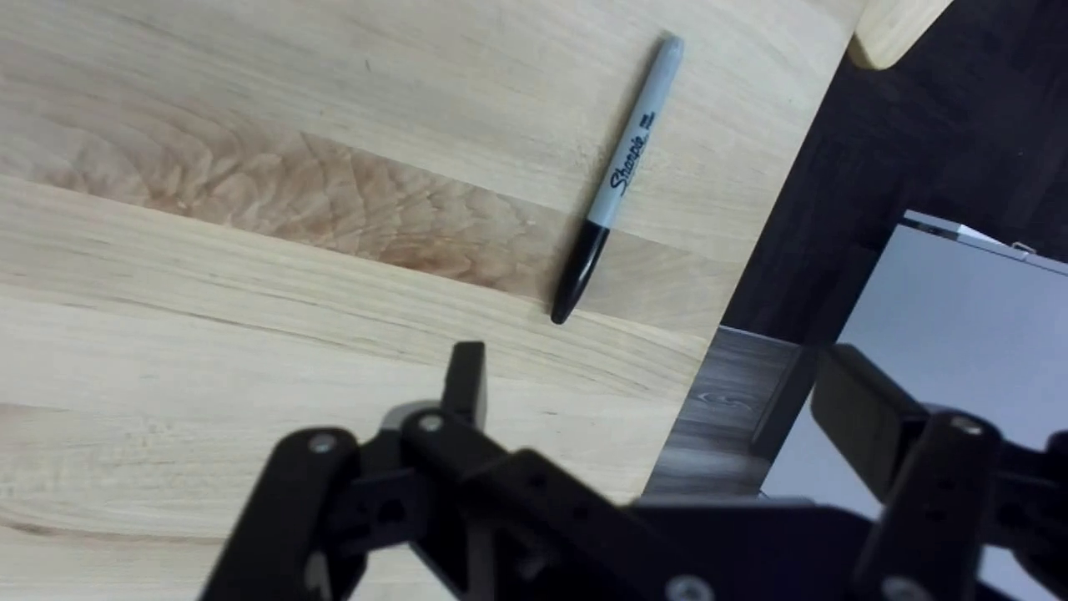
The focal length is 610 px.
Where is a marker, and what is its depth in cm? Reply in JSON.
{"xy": [595, 230], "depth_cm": 27.7}
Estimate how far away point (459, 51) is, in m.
0.238
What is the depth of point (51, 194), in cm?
20.8
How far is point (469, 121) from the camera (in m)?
0.250
